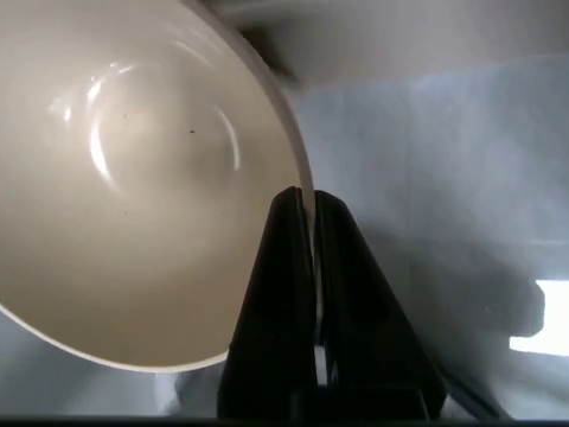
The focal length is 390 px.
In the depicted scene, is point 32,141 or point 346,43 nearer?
point 32,141

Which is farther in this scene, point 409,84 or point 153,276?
point 409,84

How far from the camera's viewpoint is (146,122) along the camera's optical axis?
16.9 centimetres

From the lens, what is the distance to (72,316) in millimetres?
169

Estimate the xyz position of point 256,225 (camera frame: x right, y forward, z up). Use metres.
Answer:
(-0.012, 0.163, -0.005)

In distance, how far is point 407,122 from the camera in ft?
2.008

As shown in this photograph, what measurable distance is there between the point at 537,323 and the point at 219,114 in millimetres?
657

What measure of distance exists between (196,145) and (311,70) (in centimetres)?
41.9

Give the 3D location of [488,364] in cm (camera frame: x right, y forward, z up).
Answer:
(34.6, 65.4, -25.6)

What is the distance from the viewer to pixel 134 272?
18.2 cm

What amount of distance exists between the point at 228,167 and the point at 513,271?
592mm

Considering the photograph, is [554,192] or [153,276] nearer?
[153,276]

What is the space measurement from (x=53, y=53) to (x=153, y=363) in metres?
0.131

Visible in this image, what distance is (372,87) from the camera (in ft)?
2.034

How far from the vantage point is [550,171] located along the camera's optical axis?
56.1 cm

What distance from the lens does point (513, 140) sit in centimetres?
56.9

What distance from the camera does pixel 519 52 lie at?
1.513 ft

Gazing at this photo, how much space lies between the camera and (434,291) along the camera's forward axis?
0.651 m

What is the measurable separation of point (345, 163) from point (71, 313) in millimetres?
541

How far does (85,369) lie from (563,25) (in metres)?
0.934

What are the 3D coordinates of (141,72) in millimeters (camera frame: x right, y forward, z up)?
(-59, 158, 58)
